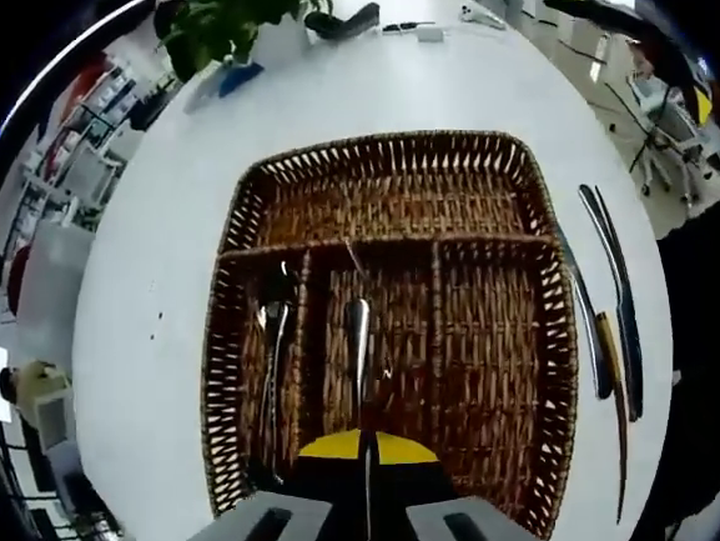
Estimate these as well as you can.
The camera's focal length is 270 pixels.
In this photo, does the metal fork at x=357, y=330 lie less than 6 in from the point the shot was taken from? (Y/N) N
I need to know which is nearer the camera, the surface at x=407, y=401 or the brown wicker basket at x=387, y=140. Answer in a sentence. That would be the surface at x=407, y=401.
How much distance separates the camera from the surface at x=379, y=365? Roughly is fine. Tell me briefly. Roughly 7 in.
